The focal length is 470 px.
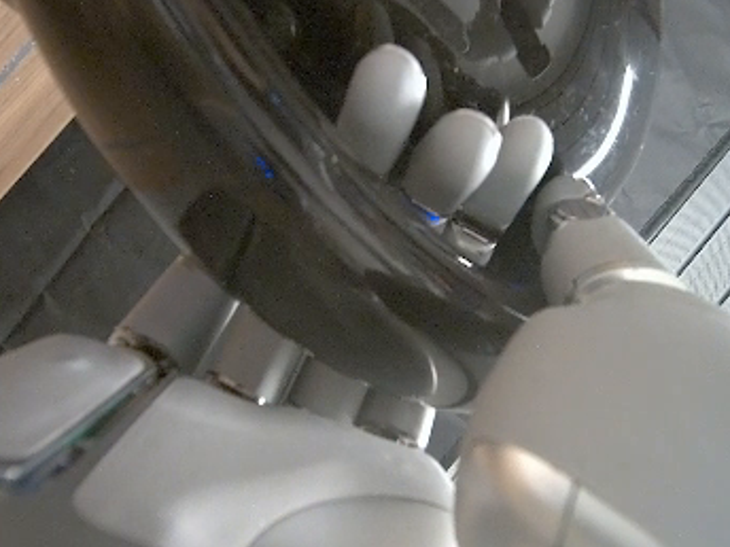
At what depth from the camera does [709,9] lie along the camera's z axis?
90.9 cm

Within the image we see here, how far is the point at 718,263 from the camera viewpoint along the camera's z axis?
156.5cm

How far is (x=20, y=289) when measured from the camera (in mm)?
669

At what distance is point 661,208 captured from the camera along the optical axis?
976 millimetres

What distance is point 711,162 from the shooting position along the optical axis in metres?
0.987

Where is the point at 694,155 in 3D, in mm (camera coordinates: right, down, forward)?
(671, -220, 970)

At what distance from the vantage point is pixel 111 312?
2.342ft

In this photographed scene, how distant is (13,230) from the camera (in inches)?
25.60

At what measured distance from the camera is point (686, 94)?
0.933 metres

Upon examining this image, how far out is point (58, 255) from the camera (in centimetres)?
67.5
